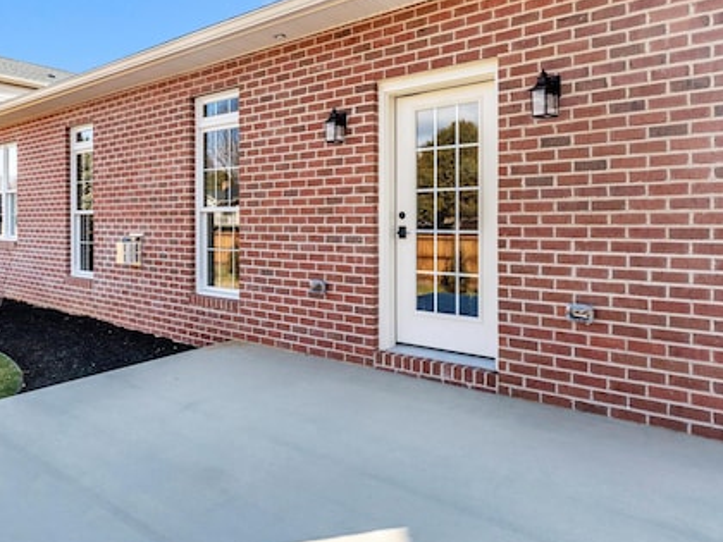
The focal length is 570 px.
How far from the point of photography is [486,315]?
4155mm

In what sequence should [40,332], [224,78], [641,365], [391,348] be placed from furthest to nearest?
[40,332] → [224,78] → [391,348] → [641,365]

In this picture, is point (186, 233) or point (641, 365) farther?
point (186, 233)

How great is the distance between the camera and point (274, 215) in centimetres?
531

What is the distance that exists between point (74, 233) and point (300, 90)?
4665 mm

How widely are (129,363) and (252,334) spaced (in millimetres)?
1256

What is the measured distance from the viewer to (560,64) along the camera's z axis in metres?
3.47

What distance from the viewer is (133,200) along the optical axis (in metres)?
6.79

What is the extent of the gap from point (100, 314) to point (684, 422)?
6660 millimetres

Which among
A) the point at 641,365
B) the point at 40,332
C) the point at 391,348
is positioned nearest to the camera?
the point at 641,365

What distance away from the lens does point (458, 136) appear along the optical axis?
13.8 feet

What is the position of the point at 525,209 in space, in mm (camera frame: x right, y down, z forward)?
(1085, -413, 3704)

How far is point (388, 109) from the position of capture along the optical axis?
14.7 ft

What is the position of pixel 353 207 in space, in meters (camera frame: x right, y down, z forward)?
(-0.06, -0.53, 4.64)

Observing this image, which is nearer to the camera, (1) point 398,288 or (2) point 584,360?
(2) point 584,360

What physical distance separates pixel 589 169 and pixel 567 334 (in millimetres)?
1039

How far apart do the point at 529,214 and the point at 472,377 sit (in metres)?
1.20

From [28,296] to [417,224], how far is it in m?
7.02

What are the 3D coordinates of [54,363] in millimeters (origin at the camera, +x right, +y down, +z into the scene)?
(-3140, 938, 5936)

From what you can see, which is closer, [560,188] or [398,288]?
[560,188]

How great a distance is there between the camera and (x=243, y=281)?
563 centimetres

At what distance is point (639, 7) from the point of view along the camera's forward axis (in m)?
3.16

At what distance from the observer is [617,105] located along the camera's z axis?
3275 mm
